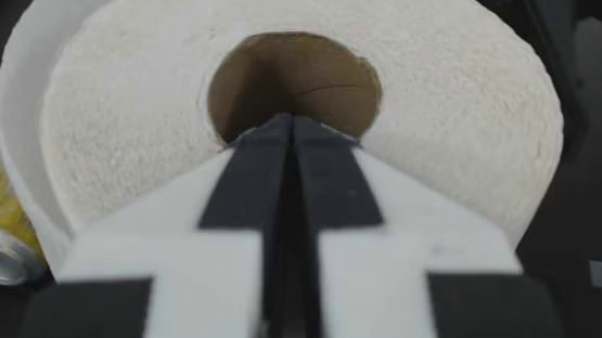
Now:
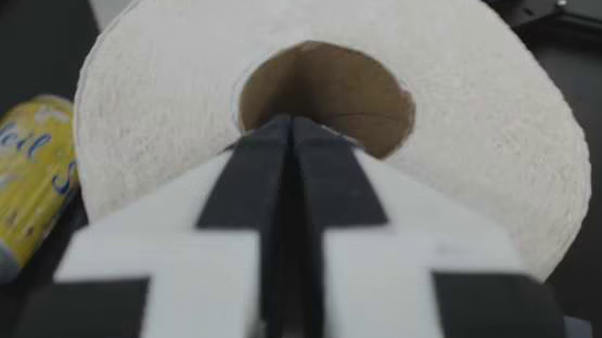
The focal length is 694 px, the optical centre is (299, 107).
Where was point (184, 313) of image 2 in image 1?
on the gripper
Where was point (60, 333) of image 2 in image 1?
on the gripper
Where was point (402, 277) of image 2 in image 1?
on the gripper
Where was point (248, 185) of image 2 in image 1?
on the gripper
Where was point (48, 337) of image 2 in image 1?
on the gripper
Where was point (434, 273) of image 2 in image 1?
on the gripper
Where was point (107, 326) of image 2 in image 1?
on the gripper
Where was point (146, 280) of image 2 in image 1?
on the gripper
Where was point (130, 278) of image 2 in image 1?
on the gripper
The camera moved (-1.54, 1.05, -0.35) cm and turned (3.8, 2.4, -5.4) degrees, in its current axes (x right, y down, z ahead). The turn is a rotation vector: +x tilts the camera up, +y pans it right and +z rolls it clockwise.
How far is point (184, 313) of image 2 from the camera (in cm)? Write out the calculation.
In image 1: it moves with the camera, so can't triangulate
Estimated depth ~ 5.9 cm
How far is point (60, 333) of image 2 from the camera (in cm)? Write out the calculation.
In image 1: it moves with the camera, so can't triangulate
Estimated depth ~ 5.7 cm
